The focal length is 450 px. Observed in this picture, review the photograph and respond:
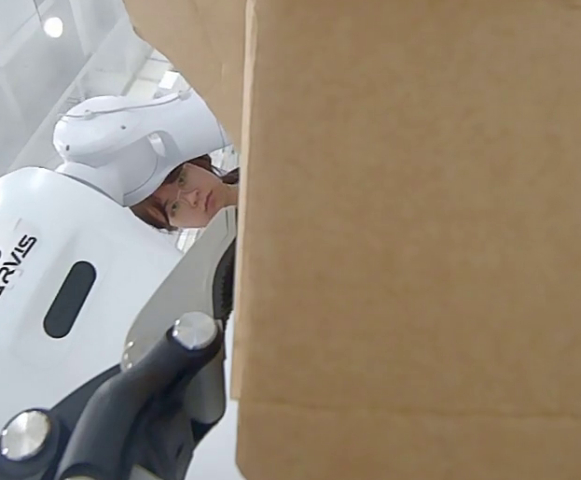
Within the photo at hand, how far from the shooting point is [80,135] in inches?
20.53

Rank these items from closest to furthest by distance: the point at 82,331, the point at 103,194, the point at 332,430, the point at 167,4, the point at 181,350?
the point at 332,430 < the point at 181,350 < the point at 167,4 < the point at 82,331 < the point at 103,194

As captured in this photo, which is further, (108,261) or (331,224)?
(108,261)

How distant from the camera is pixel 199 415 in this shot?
81mm

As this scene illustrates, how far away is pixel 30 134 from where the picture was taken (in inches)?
191.83

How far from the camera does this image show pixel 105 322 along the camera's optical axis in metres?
0.38

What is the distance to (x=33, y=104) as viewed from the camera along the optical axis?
4.83 metres

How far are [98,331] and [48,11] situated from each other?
18.665 ft

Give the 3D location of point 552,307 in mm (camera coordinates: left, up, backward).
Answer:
(-34, -9, -59)

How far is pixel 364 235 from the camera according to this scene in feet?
0.20

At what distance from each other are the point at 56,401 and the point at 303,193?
36.6 cm

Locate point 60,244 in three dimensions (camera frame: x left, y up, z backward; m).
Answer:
(0.201, -0.003, -0.375)

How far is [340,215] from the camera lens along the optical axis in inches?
2.43

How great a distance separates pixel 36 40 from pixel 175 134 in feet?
17.54

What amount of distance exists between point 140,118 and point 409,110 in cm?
52.4

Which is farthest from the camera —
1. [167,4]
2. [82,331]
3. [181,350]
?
[82,331]

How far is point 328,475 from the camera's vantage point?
55 millimetres

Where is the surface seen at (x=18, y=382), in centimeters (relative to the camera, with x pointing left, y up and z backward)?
(21.0, -10.9, -33.4)

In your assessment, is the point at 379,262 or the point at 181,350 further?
the point at 181,350

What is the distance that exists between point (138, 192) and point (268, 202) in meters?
0.56

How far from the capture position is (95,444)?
6.5 cm

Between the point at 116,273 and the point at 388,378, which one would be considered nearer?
the point at 388,378

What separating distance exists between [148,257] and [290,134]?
39.8cm
